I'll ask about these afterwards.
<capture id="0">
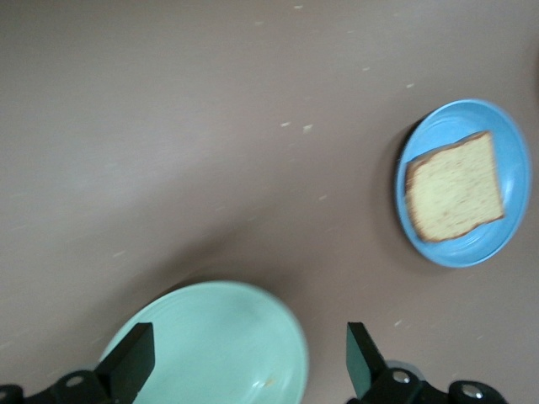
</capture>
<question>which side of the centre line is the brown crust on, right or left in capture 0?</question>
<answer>right</answer>
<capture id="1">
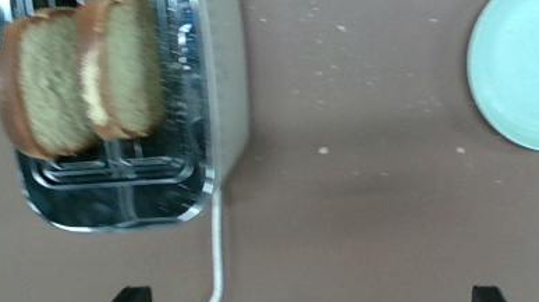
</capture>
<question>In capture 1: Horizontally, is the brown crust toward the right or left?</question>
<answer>left</answer>
